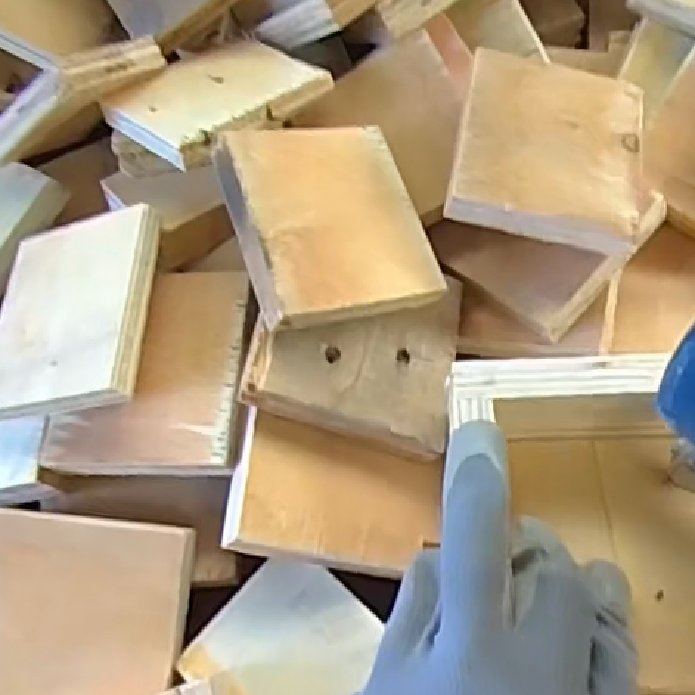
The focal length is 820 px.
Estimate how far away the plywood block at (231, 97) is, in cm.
42.1
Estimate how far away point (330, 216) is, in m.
0.37
